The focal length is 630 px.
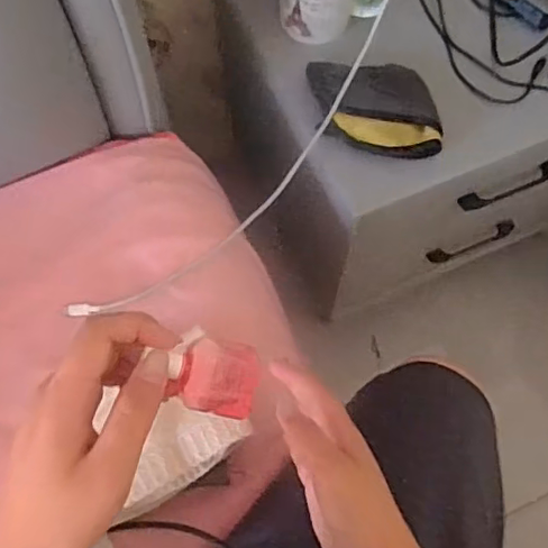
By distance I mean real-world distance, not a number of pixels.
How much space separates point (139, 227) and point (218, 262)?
0.273 feet

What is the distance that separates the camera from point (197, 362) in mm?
320

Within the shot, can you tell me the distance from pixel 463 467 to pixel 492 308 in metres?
0.543

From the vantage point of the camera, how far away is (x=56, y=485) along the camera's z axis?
0.922 feet

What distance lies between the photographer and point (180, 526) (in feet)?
1.631

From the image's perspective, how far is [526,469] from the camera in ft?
3.170

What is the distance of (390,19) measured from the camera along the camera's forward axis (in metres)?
0.688

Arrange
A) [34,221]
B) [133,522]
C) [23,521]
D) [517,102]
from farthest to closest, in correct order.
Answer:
[517,102], [34,221], [133,522], [23,521]

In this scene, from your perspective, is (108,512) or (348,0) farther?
(348,0)

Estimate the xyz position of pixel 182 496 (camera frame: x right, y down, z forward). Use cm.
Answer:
(-7.2, 17.3, 50.2)

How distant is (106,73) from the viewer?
1.740ft

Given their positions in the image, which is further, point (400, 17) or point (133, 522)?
point (400, 17)

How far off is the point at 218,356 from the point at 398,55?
1.525ft

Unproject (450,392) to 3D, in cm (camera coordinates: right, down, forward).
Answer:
(14.2, 9.5, 52.6)

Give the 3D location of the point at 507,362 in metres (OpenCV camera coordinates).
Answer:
(0.353, 0.132, 0.995)

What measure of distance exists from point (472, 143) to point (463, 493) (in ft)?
1.101

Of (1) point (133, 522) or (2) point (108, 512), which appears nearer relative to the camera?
(2) point (108, 512)

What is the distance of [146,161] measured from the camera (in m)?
0.602

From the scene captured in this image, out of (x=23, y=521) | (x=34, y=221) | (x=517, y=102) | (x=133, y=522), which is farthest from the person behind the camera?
(x=517, y=102)

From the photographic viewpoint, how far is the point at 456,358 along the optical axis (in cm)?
100.6

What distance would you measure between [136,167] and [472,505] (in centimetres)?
40.4

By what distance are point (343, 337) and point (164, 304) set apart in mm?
492

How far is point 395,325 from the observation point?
100.4 cm
